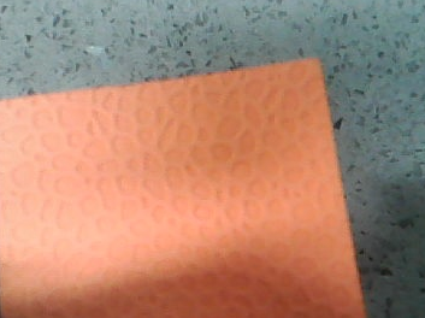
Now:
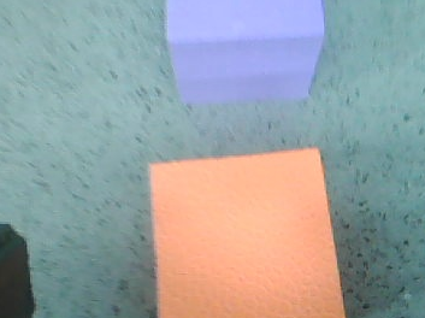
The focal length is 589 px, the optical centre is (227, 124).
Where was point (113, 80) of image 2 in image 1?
out of view
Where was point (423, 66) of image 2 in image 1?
out of view
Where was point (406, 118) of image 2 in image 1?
out of view
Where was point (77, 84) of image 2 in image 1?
out of view
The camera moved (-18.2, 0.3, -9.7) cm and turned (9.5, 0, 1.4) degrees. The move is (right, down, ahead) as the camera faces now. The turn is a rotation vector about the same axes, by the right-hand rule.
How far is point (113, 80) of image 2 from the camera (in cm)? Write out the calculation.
Match in image 1: out of view, so can't triangulate
Estimated depth ≈ 28.3 cm
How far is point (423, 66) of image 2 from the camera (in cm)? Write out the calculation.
Match in image 1: out of view, so can't triangulate
Estimated depth ≈ 28.3 cm
